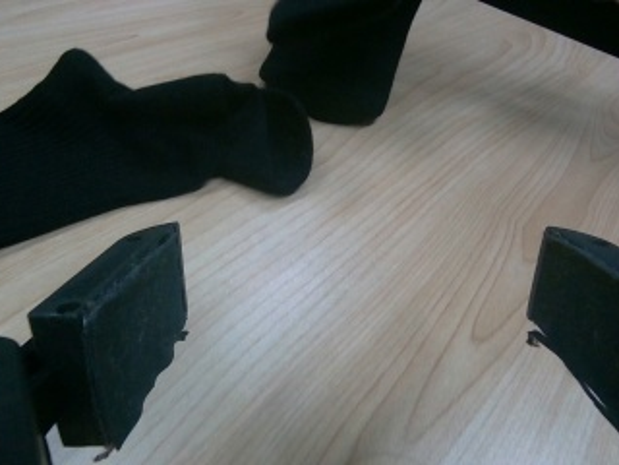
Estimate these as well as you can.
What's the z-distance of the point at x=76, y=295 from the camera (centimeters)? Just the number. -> 6.7
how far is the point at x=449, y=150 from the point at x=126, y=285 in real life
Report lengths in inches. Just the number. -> 8.7
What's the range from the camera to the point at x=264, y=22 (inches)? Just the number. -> 13.5
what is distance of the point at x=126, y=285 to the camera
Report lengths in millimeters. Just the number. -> 73
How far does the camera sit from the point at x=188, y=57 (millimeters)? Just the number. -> 281
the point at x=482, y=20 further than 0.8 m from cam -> No.
